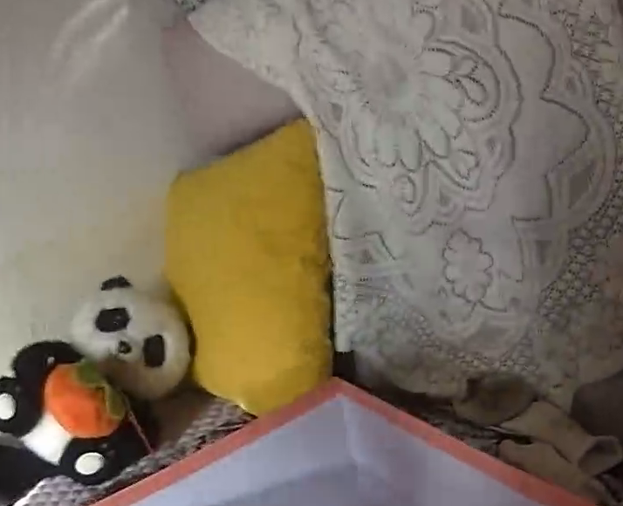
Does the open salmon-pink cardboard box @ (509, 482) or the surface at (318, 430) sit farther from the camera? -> the surface at (318, 430)
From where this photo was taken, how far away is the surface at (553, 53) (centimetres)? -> 41 cm
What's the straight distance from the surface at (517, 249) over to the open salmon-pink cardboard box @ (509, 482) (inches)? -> 10 in
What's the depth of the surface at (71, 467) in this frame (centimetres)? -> 59 cm
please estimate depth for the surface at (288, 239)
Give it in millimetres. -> 629 mm
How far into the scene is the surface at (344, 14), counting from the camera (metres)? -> 0.54 m
